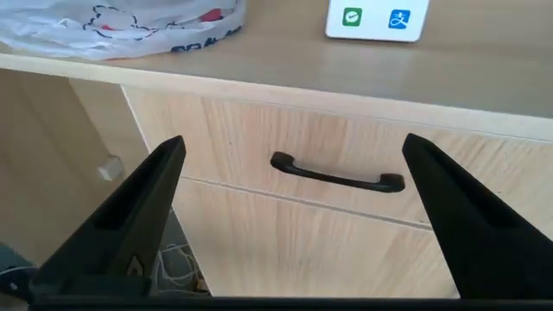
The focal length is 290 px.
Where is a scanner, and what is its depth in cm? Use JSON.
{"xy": [378, 17], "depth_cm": 28.3}
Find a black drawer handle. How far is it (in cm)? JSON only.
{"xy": [336, 176], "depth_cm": 30.1}
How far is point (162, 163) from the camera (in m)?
0.101
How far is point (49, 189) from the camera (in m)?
1.055
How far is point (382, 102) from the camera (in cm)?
23.1
